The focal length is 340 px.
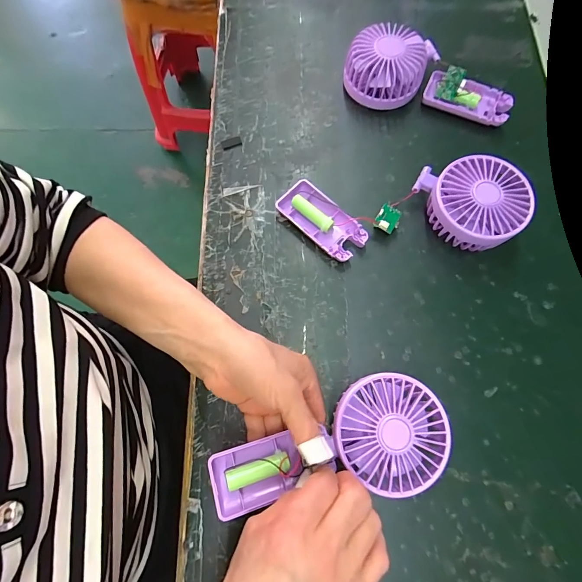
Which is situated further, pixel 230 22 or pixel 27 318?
pixel 230 22

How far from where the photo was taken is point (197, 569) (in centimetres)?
27.0

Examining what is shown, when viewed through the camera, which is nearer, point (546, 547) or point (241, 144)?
point (546, 547)

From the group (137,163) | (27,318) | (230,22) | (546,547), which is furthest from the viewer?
(137,163)

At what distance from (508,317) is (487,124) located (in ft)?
0.723

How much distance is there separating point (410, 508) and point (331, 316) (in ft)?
0.565

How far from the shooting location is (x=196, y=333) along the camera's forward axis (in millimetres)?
247

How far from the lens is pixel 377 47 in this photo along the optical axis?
0.366 meters

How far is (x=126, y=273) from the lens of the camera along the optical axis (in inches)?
10.64

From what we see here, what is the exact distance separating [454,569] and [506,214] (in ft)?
0.987

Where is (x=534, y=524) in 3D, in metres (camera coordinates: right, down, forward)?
(0.199, 0.191, 0.279)

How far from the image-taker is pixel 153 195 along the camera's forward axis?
4.019 ft

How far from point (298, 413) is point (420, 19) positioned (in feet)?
1.672

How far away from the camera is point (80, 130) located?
4.254 ft

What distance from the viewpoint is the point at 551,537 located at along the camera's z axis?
277 millimetres

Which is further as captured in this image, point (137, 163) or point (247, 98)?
point (137, 163)

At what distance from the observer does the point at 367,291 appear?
13.03 inches

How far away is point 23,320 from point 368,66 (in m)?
0.391

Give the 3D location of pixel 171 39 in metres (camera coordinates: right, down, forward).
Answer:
(-0.428, -0.904, 1.222)

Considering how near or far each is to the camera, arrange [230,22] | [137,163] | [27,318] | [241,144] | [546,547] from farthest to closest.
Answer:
[137,163] → [230,22] → [241,144] → [546,547] → [27,318]

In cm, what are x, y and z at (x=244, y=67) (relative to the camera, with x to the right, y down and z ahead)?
(-5.7, -27.5, 41.9)

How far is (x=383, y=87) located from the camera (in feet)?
1.211

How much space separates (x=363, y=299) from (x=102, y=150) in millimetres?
1349
